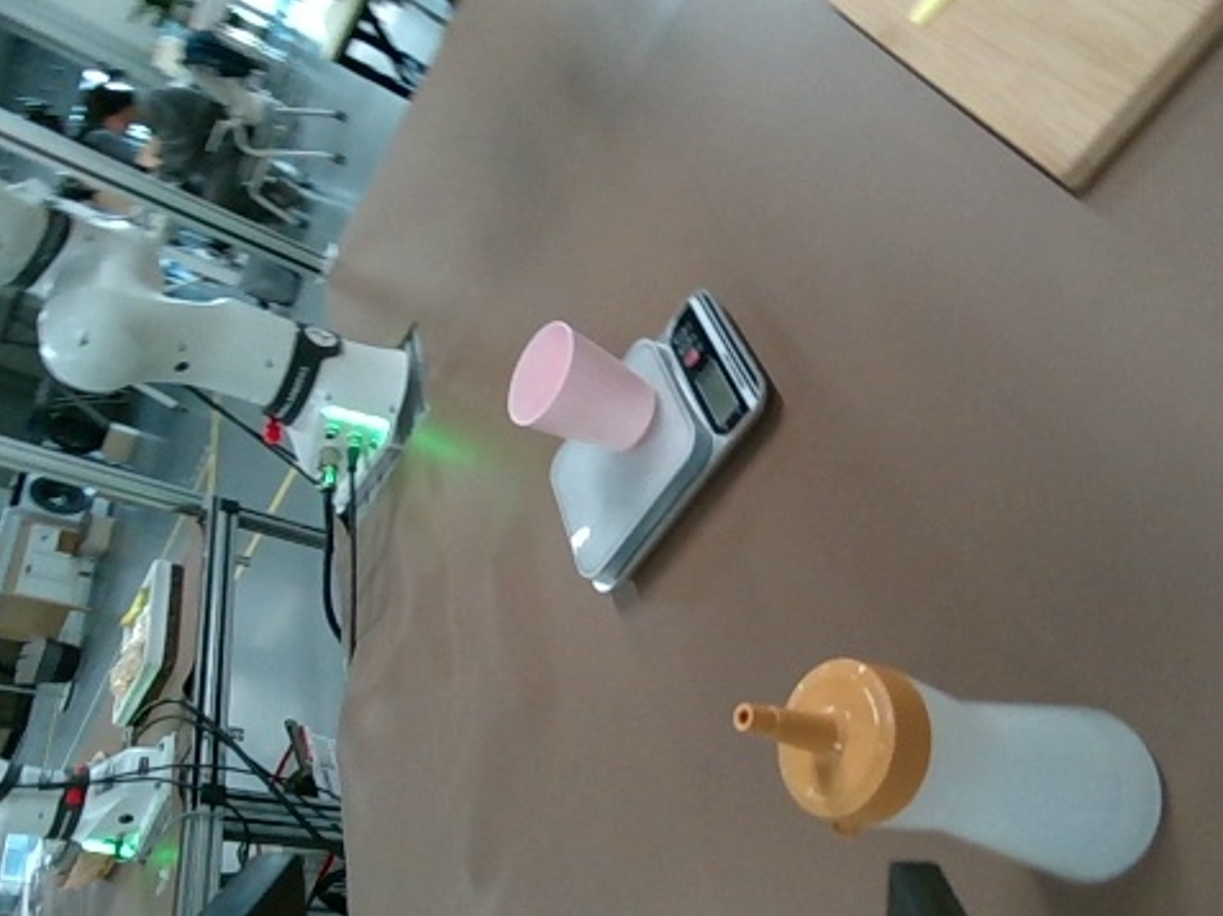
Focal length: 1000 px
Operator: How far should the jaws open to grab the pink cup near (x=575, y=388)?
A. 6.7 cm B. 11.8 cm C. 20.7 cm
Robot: A
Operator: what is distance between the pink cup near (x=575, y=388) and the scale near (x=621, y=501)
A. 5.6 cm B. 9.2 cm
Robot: B
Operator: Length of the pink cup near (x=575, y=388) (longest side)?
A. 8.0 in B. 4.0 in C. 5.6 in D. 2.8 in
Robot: B
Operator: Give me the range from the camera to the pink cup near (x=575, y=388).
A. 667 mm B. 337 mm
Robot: A
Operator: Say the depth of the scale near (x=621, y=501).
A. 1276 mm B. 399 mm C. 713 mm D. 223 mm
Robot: C
